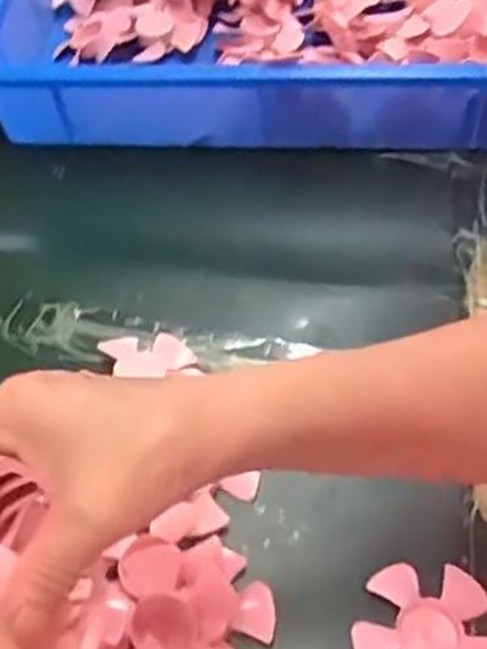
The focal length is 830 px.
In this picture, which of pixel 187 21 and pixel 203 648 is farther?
pixel 187 21

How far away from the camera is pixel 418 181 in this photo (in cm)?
59.3

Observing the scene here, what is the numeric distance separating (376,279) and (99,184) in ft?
0.70

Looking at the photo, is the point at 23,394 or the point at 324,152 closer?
the point at 23,394

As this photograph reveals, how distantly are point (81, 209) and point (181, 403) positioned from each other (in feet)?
1.05

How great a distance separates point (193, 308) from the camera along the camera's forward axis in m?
0.53

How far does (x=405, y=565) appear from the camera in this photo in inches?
16.84

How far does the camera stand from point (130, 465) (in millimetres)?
278

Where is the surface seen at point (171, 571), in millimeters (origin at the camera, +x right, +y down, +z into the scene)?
(-37, 126, 419)

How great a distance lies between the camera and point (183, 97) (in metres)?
0.57

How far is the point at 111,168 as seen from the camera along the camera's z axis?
0.61 m

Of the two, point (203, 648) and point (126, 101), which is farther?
point (126, 101)

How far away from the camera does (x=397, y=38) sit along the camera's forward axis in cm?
61.1

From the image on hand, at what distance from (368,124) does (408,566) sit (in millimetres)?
305

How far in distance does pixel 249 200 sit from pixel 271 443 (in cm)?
30.4

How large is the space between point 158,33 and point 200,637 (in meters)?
0.45

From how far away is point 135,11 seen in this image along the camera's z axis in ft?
2.18

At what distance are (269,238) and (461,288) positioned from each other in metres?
0.13

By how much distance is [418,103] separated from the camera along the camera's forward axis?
557mm

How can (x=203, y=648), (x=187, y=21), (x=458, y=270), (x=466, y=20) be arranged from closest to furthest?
1. (x=203, y=648)
2. (x=458, y=270)
3. (x=466, y=20)
4. (x=187, y=21)

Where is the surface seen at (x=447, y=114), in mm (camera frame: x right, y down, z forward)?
(139, -143, 566)

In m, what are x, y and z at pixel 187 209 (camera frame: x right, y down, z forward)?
(-0.039, -0.081, 0.577)

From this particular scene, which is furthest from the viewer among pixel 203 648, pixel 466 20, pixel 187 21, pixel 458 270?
pixel 187 21
